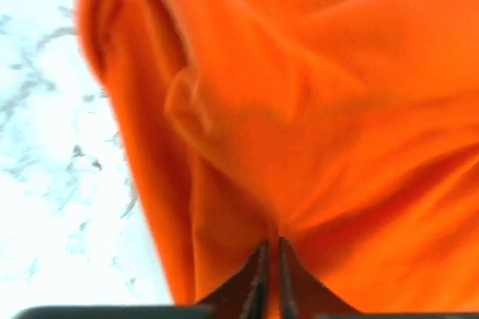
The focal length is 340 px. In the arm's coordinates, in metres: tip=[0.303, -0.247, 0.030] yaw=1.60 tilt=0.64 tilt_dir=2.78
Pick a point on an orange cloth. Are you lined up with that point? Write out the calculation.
Orange cloth: pixel (347, 127)
Spot straight below the gripper: (272, 248)
Offset right in the picture ~ 0.032 m
Offset up in the picture ~ 0.051 m
Picture right, in the arm's axes = (cos(yaw), sin(yaw)) = (cos(1.60), sin(1.60)) = (-0.029, 1.000)
Picture up, in the arm's axes = (-sin(yaw), cos(yaw)) = (-1.000, -0.029)
Move = offset right * picture right + offset up * picture up = 0.032 * (-0.029, 1.000) + 0.051 * (-1.000, -0.029) = (-0.052, 0.031) m
New position = tip + move = (0.303, -0.247) + (-0.052, 0.031) = (0.251, -0.216) m
Distance to move = sqrt((-0.052)**2 + 0.031**2) = 0.061 m
Lined up (within 0.02 m)? 0.061 >= 0.02, so no
